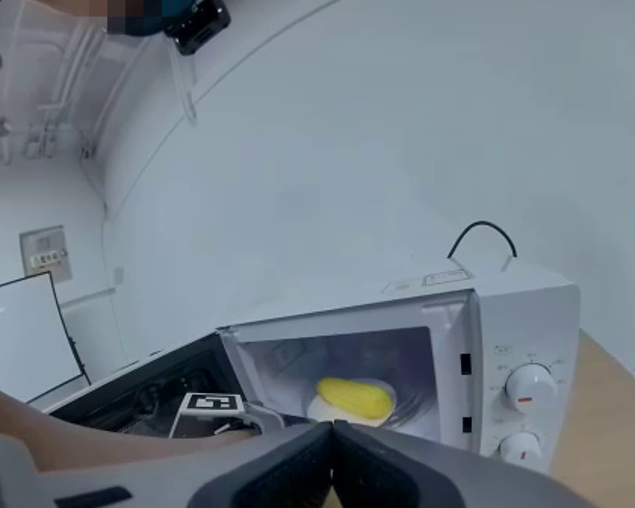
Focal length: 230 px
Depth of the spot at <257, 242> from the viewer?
Around 92.4 centimetres.
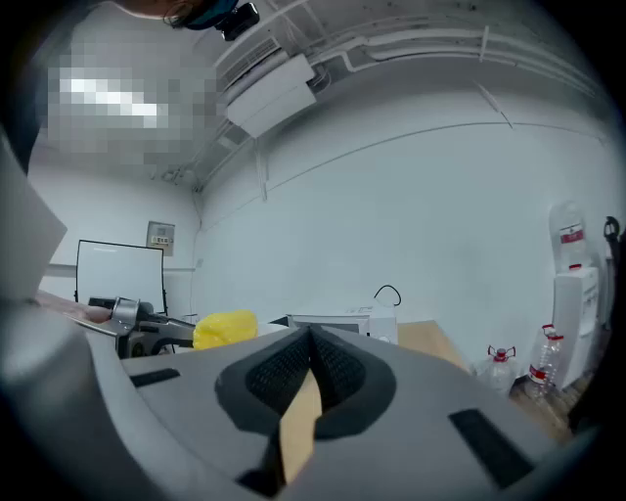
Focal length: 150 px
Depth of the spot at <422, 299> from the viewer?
Around 73.5 centimetres.
